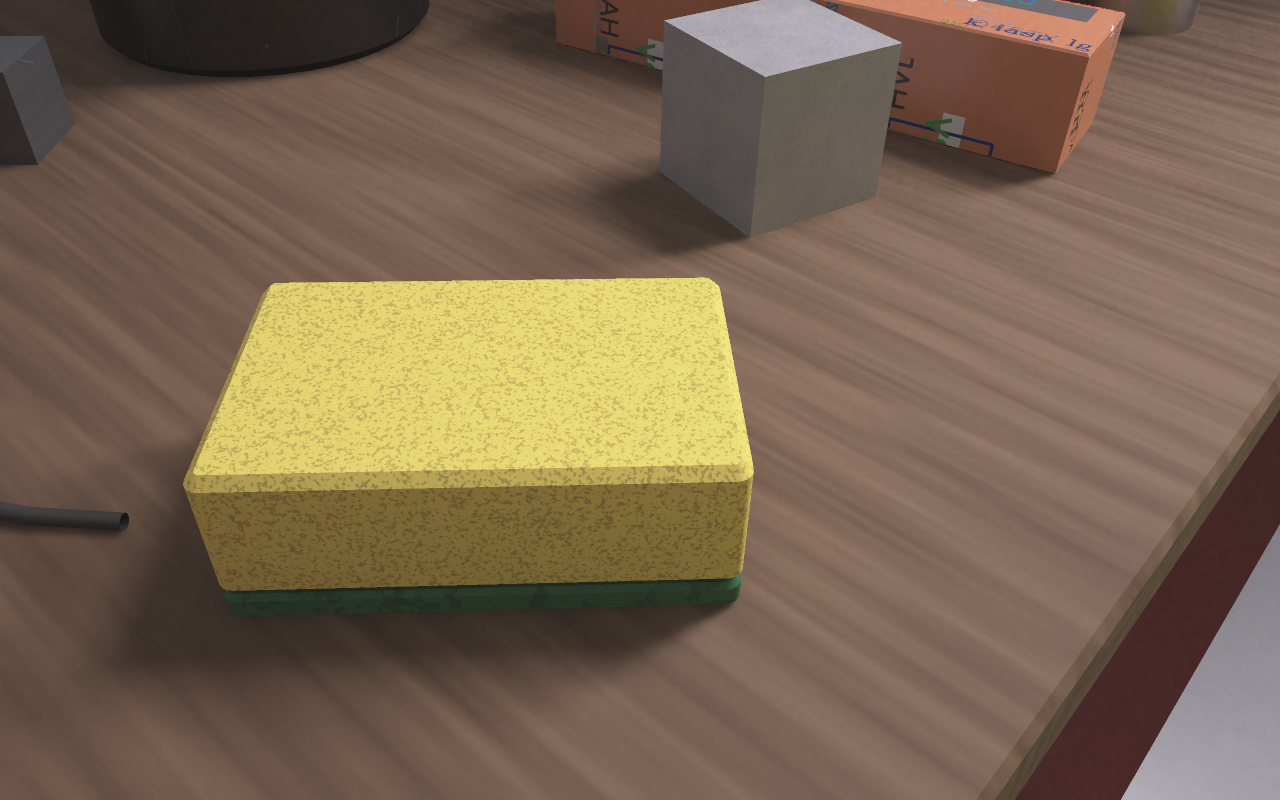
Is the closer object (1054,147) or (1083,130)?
(1054,147)

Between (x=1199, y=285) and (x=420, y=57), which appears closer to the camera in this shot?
(x=1199, y=285)

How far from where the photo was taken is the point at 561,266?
27.9 cm

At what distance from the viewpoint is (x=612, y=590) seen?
0.609 feet

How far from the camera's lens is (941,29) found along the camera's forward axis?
0.318m

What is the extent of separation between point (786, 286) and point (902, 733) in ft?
0.435

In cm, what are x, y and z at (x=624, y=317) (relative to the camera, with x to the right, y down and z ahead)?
(-0.3, -1.6, 20.2)

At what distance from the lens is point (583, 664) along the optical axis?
0.180m

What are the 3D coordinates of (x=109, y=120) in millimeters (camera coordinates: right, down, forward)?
(-175, -92, 344)

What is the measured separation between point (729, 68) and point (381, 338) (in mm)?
130

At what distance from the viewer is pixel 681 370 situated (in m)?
0.189

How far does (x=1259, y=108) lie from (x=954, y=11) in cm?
12.7

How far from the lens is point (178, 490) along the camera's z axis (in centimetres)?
21.1

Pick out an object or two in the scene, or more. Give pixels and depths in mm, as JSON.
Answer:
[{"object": "sponge", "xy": [477, 449], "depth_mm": 172}]

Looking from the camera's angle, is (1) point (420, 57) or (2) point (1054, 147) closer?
(2) point (1054, 147)

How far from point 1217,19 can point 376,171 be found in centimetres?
35.3

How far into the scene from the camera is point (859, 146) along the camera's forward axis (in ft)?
0.967

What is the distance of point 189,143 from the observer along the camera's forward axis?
1.089 feet
